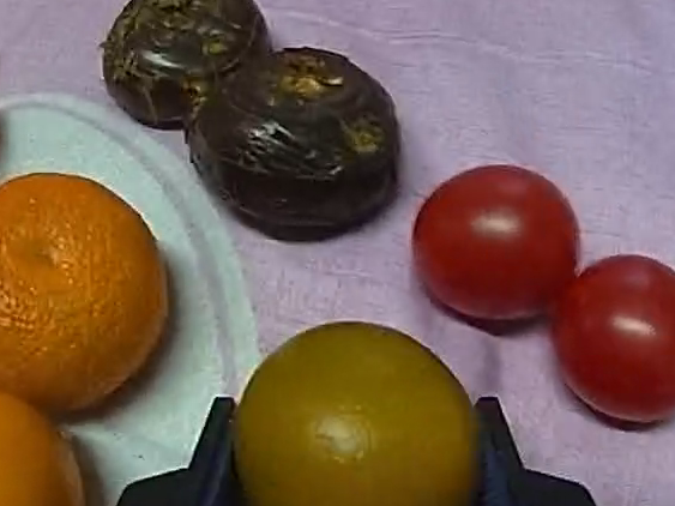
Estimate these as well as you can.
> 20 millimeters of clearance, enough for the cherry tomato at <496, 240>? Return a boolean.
false
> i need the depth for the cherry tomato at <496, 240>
12.9 centimeters
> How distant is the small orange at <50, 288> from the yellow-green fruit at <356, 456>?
5.9 centimeters
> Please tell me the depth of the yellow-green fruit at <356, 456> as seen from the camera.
9.7 centimeters
